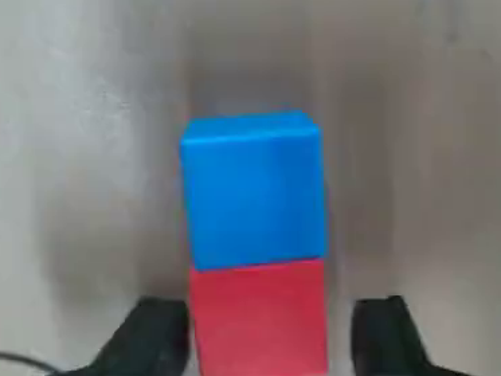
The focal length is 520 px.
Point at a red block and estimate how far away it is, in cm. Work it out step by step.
Position in the image: (261, 324)
Opposite edges: (194, 329), (325, 319)
Span in pixels = sqrt((325 - 194)^2 + (329 - 319)^2) = 131 px
Physical span: about 3.5 cm
Distance from the camera = focal length * physical span / span in pixels = 520 * 3.5 / 131 = 13.9 cm
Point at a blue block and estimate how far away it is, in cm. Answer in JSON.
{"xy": [253, 187], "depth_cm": 12.8}
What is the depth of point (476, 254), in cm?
18.0
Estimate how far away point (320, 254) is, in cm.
13.4
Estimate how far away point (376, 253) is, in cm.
17.5
